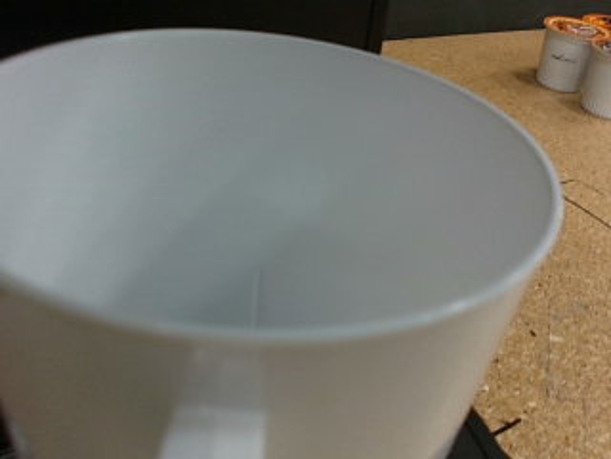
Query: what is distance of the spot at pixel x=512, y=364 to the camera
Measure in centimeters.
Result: That's 20.4cm.
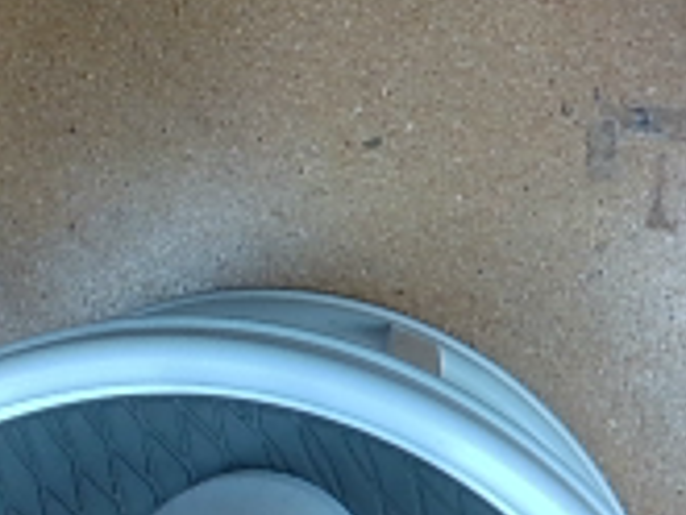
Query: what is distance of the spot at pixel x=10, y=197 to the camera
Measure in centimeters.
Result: That's 50.7cm.
